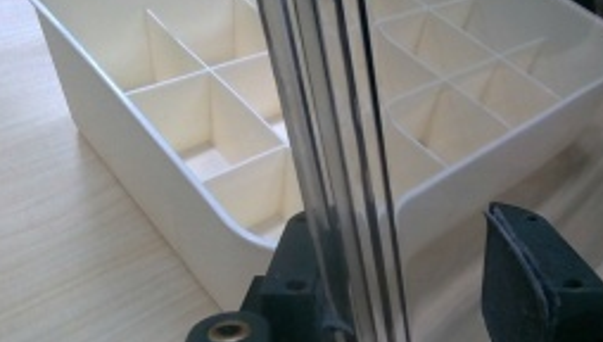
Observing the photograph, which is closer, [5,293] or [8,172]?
[5,293]

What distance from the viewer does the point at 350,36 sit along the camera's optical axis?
6.6 cm

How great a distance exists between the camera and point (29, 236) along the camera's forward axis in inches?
9.52

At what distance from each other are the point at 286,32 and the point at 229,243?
11.8 cm

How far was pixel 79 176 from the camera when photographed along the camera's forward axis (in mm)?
270

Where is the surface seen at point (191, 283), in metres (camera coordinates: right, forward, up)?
(-0.049, 0.235, -0.051)

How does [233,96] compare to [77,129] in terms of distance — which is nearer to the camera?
[233,96]

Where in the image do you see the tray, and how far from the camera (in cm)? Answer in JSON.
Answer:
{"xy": [134, 131], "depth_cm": 20.7}

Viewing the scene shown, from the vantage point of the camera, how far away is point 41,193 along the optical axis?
0.851 ft

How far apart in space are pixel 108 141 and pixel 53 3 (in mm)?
73

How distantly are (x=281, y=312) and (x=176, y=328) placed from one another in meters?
0.159

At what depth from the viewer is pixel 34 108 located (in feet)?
0.986

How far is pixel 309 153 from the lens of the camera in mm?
71

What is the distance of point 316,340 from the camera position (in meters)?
0.074

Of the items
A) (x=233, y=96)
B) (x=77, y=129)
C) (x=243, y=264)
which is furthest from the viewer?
(x=77, y=129)

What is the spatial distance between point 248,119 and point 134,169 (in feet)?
0.186

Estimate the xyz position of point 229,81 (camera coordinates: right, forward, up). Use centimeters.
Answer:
(-3.7, 28.0, 4.6)

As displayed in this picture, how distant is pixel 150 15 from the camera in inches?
11.55
